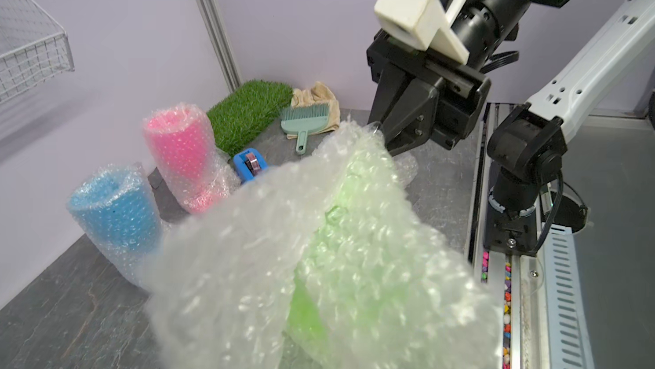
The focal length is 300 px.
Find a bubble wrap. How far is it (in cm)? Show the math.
Pixel: (200, 178)
Edge pixels: (159, 171), (214, 143)
Size in the image = √((214 − 159)² + (171 − 143)²) = 62 px
Real size ≈ 10.1 cm
Depth = focal length × real size ÷ size in the image = 300 × 10.1 ÷ 62 = 48.9 cm
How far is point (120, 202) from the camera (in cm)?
36.6
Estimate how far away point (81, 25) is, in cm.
57.0
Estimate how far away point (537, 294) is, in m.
0.39
